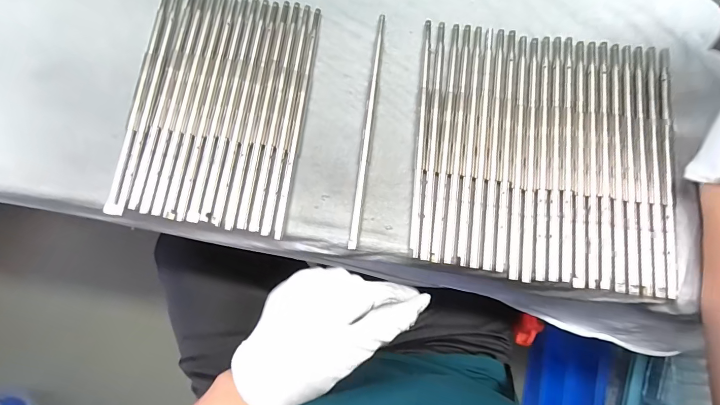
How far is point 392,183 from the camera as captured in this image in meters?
0.309

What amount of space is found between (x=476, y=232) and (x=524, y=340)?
243mm

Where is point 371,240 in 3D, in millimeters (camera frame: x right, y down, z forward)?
(9, 31, 300)

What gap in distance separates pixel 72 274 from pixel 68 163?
1.196 m

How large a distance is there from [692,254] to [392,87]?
27.1cm

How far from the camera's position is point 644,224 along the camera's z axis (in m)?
0.287

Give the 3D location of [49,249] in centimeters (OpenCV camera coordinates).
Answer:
(-97.2, 14.9, 116.9)

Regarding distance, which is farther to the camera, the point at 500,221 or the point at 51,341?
the point at 51,341

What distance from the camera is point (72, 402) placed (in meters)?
1.286

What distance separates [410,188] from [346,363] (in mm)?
143

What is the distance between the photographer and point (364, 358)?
24.0 centimetres

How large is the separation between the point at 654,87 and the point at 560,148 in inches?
4.06

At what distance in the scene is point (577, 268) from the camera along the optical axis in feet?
0.929

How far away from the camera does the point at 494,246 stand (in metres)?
0.289

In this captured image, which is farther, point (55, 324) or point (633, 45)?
point (55, 324)

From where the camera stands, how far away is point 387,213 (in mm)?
304

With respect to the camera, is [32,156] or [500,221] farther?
[32,156]

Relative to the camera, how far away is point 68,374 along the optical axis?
127.6 centimetres

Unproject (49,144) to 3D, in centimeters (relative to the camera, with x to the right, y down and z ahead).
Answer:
(-27.3, -5.1, 32.8)

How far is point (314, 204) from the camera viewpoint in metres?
0.308

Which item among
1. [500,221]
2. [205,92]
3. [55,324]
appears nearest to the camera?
[500,221]

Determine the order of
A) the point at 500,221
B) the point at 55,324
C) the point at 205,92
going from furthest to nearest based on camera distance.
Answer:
the point at 55,324 > the point at 205,92 > the point at 500,221

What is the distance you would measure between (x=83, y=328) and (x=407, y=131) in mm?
1491
